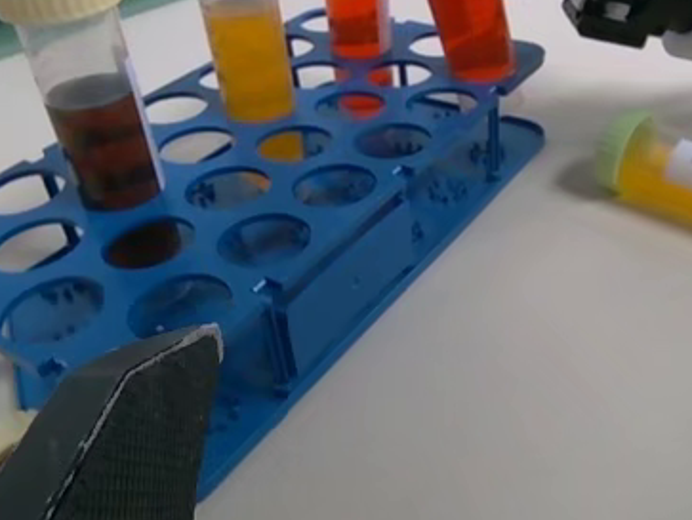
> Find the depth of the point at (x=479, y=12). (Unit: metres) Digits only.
0.291
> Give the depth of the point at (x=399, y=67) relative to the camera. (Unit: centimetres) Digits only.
33.2
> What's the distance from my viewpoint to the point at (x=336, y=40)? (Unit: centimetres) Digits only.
34.0
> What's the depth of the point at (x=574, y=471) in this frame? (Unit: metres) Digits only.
0.202
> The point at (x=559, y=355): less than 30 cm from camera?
Yes.
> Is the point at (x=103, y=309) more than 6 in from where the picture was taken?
Yes.
